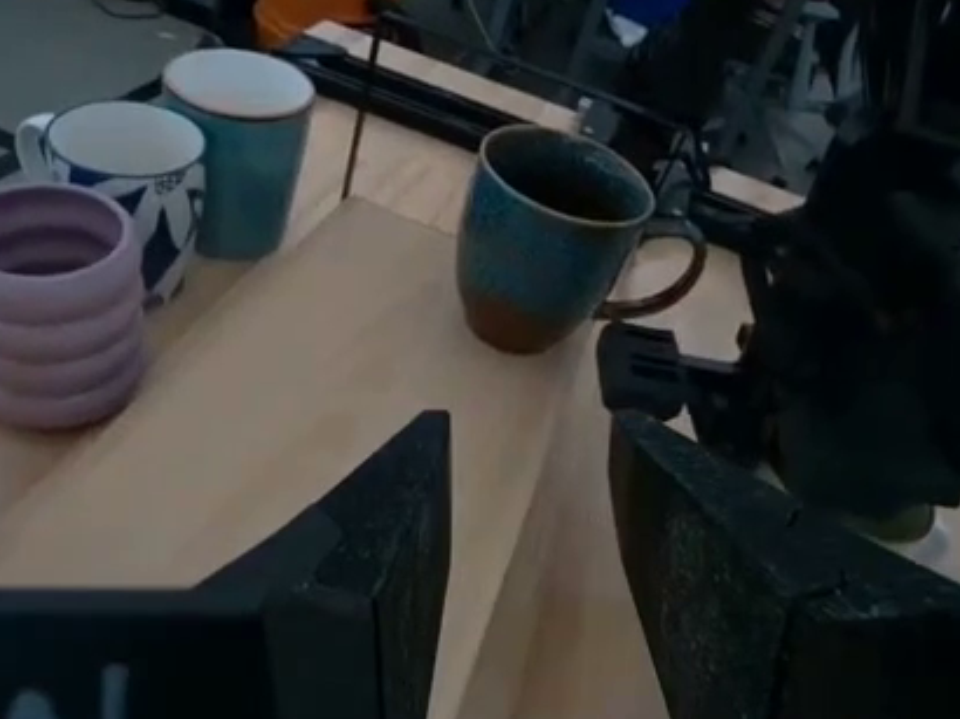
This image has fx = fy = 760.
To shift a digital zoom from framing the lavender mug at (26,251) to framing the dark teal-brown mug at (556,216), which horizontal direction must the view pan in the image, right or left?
right

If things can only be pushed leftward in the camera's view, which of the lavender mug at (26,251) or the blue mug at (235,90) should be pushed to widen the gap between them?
the lavender mug

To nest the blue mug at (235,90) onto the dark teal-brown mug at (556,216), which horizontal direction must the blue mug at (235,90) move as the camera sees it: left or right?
right

